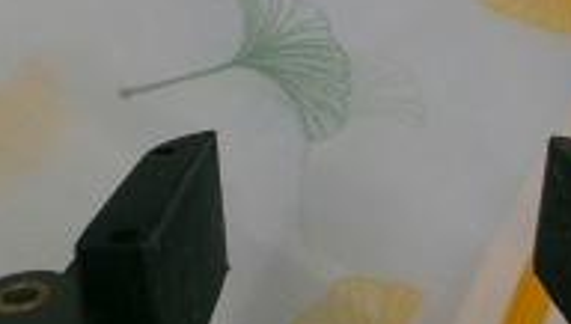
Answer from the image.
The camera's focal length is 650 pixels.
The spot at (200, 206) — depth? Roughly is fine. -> 10 centimeters or so.
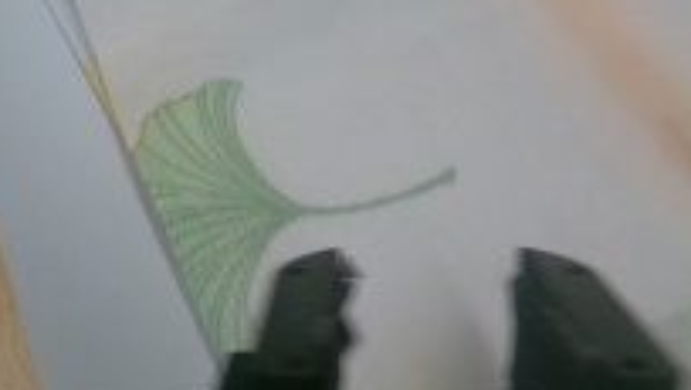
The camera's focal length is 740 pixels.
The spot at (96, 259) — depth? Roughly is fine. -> 15 centimeters or so.
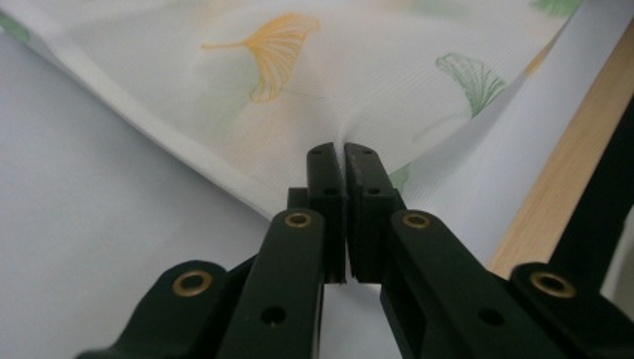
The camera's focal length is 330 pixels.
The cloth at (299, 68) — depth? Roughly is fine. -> 17 centimeters or so.
